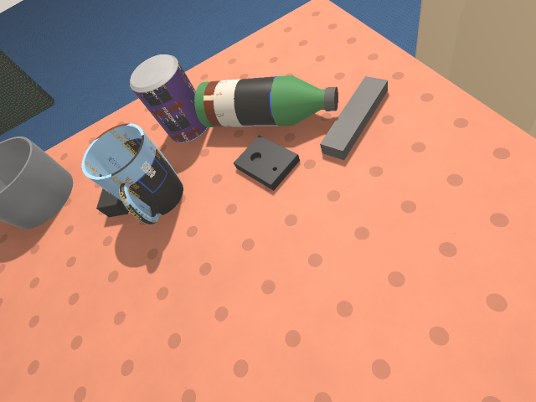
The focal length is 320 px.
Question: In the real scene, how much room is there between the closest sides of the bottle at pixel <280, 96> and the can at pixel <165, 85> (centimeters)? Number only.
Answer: 0.6

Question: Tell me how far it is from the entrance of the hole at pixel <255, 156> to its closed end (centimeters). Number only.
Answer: 0.7

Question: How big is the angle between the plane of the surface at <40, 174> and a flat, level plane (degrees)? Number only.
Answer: 87

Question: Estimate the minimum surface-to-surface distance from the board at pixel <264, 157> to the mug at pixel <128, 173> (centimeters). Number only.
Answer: 8.0

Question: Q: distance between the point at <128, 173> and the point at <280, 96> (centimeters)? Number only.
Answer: 20.8

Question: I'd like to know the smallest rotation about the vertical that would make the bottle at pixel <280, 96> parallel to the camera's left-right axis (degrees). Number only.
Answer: 14

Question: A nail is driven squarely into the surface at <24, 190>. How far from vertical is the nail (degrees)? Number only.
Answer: 88

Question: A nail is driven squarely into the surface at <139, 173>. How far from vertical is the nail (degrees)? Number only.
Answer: 89

